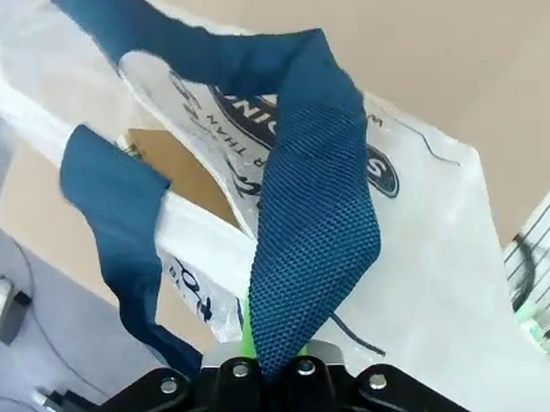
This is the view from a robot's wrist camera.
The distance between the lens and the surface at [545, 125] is 49.4 centimetres.
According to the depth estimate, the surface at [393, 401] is 9.9 centimetres from the camera.
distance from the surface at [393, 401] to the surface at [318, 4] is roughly 45.1 centimetres
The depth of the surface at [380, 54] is 48.0 centimetres.
